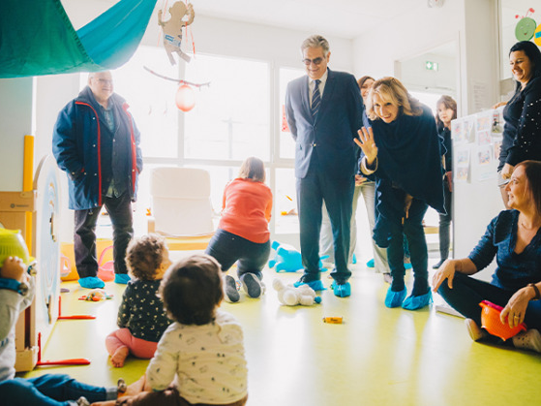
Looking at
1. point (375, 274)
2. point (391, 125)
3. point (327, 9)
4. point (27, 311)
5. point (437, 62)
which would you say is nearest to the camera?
point (27, 311)

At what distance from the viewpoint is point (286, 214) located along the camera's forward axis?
5.08 meters

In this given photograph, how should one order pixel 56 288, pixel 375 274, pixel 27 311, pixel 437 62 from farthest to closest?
pixel 437 62 > pixel 375 274 > pixel 56 288 > pixel 27 311

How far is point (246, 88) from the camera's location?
4921mm

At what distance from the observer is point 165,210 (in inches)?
147

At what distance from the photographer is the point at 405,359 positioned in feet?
4.92

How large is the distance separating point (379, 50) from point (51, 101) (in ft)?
11.2

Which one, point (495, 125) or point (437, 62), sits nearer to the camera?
point (495, 125)

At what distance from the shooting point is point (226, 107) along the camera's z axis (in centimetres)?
487

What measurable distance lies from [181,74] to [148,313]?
11.3 ft

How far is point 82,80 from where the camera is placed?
3.99 meters

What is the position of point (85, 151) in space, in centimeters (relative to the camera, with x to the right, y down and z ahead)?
(-117, -33, 270)

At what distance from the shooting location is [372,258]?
429cm

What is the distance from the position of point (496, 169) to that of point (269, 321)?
1.69 meters

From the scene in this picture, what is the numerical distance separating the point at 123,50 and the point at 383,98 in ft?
4.30

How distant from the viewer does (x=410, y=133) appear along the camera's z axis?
225 cm

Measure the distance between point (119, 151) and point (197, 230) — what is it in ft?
3.73

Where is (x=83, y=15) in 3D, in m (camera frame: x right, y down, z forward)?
(-1.72, -1.72, 3.93)

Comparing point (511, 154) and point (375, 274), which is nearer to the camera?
point (511, 154)

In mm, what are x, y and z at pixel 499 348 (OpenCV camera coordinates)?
(876, 555, 1635)

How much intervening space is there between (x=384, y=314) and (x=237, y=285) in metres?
0.87

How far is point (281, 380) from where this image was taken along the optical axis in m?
1.32

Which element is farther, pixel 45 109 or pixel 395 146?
pixel 45 109
